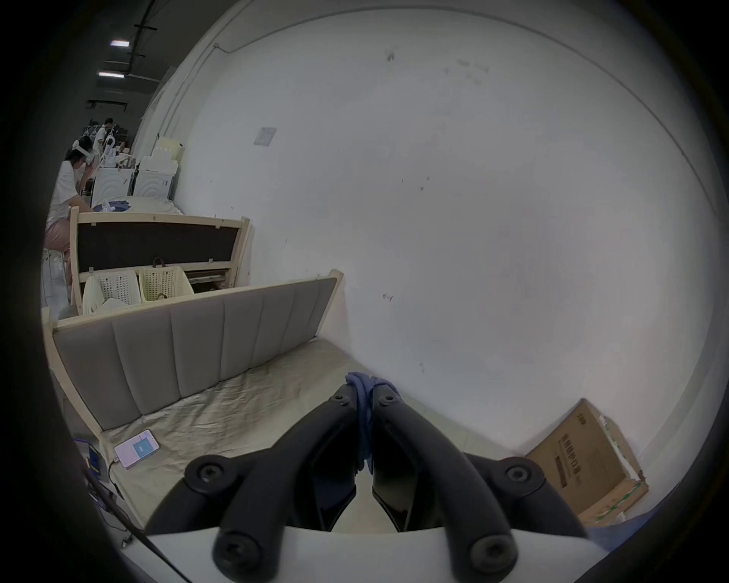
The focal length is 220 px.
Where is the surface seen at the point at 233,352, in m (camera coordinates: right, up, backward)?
(-0.452, -0.207, -0.637)

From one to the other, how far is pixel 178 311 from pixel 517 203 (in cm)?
126.1

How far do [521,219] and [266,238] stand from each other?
1.47 metres

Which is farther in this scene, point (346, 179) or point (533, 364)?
point (346, 179)

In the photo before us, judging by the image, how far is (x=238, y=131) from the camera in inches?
54.74

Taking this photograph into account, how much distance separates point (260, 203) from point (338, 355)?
3.791 feet

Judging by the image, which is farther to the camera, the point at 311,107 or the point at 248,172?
the point at 248,172

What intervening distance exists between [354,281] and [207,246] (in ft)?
3.32

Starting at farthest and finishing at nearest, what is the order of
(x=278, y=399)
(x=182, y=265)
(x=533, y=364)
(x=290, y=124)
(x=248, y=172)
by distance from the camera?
(x=248, y=172) > (x=290, y=124) > (x=182, y=265) > (x=533, y=364) > (x=278, y=399)

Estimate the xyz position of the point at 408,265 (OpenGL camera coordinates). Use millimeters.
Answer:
(205, 126, -988)

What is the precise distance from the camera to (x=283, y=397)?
71.6 cm

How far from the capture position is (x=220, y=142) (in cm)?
151.2

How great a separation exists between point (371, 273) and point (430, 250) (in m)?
0.31

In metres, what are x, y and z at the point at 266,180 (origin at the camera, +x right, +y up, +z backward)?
(-0.693, 0.790, -1.284)

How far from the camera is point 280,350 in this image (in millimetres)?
907

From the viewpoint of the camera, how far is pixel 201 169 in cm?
168.0

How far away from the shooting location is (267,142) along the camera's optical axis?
4.115 feet

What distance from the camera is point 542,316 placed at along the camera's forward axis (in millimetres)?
757

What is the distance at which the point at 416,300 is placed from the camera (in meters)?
1.00

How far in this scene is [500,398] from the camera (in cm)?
87.0

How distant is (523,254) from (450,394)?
2.515 feet

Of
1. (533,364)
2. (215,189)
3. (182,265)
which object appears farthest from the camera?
(215,189)

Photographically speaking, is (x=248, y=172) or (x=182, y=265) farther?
(x=248, y=172)
